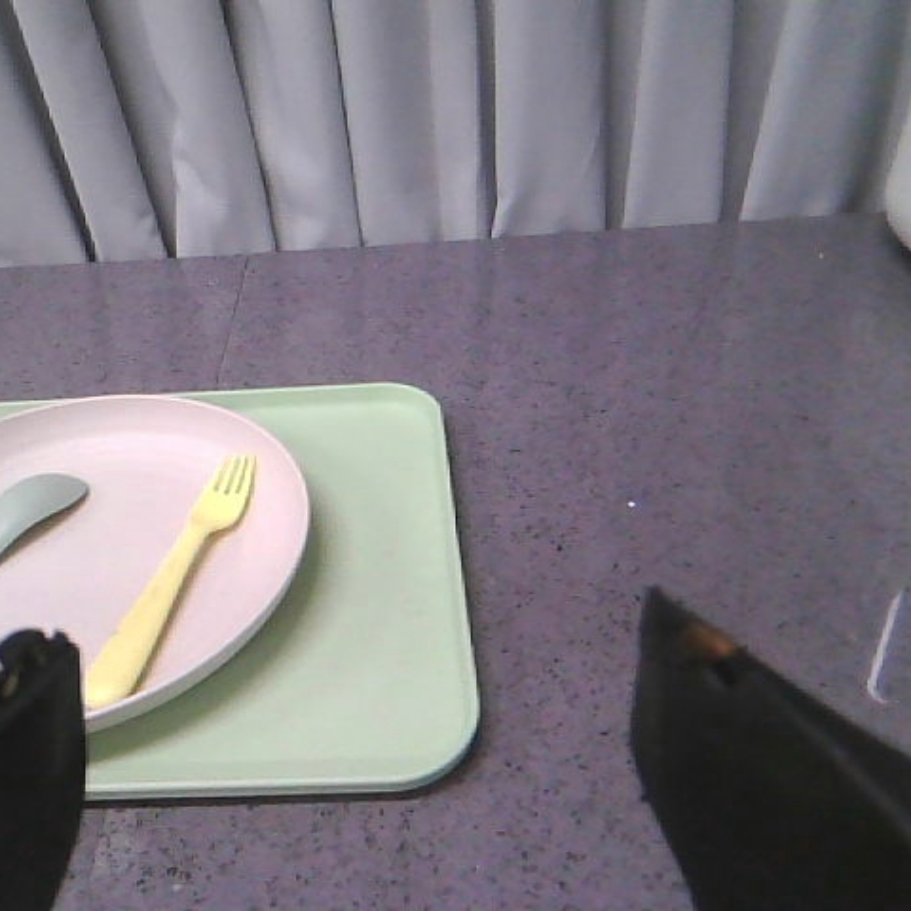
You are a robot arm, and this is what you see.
measured fingertip distance to the plate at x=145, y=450 - 41 cm
